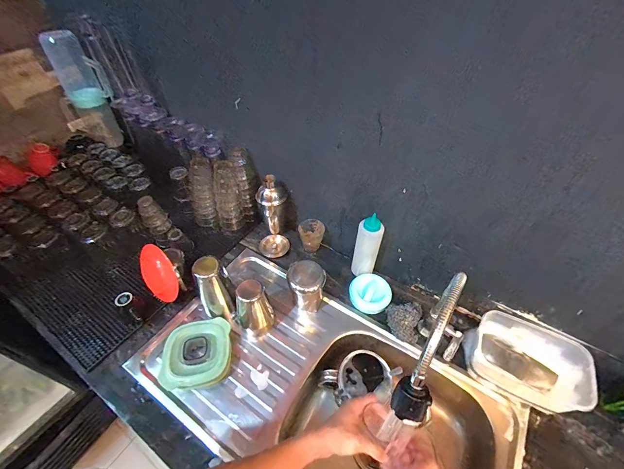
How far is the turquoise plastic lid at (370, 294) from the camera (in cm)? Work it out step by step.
Opposite edges: (348, 294), (392, 294)
Actual size ≈ 11.0 cm
Size in pixels = 392 − 348 = 44 px
Focal length ≈ 300 px
Distance = focal length × actual size / size in pixels = 300 × 11.0 / 44 = 75.0 cm
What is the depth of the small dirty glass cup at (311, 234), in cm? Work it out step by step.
Opposite edges: (311, 218), (311, 253)
Actual size ≈ 10.1 cm
Size in pixels = 253 − 218 = 35 px
Distance = focal length × actual size / size in pixels = 300 × 10.1 / 35 = 86.6 cm
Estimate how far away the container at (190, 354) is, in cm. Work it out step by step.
Opposite edges: (162, 353), (231, 353)
Actual size ≈ 15.1 cm
Size in pixels = 231 − 162 = 69 px
Distance = focal length × actual size / size in pixels = 300 × 15.1 / 69 = 65.7 cm
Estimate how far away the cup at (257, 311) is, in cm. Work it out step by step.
Opposite edges: (240, 282), (263, 335)
Actual size ≈ 12.9 cm
Size in pixels = √((263 − 240)² + (335 − 282)²) = 58 px
Distance = focal length × actual size / size in pixels = 300 × 12.9 / 58 = 66.7 cm
